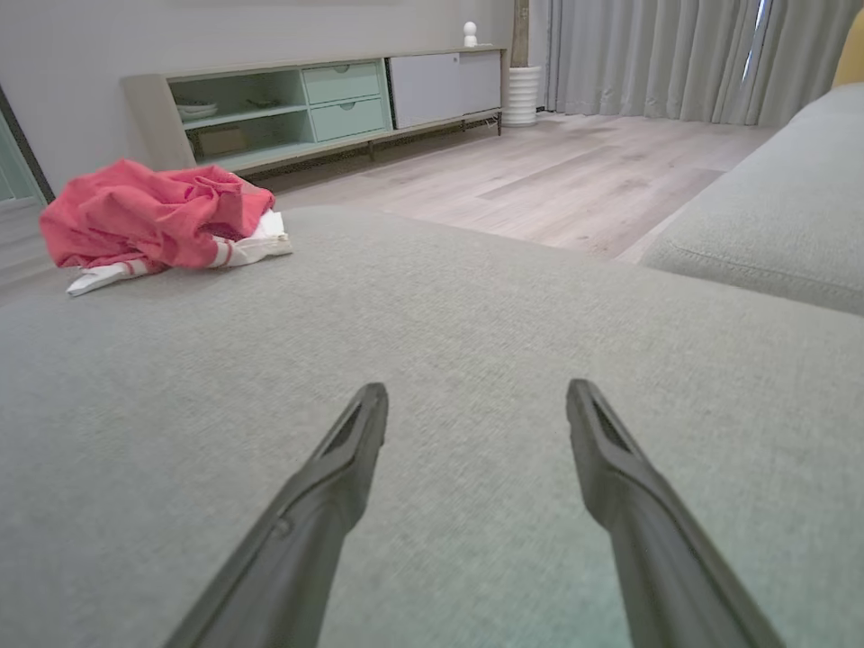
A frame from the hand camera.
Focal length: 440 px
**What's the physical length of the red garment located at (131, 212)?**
approx. 0.18 meters

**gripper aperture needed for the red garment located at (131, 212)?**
approx. 0.08 meters

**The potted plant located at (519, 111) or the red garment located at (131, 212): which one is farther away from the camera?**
the potted plant

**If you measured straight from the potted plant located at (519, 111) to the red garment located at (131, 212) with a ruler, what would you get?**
approx. 3.20 meters

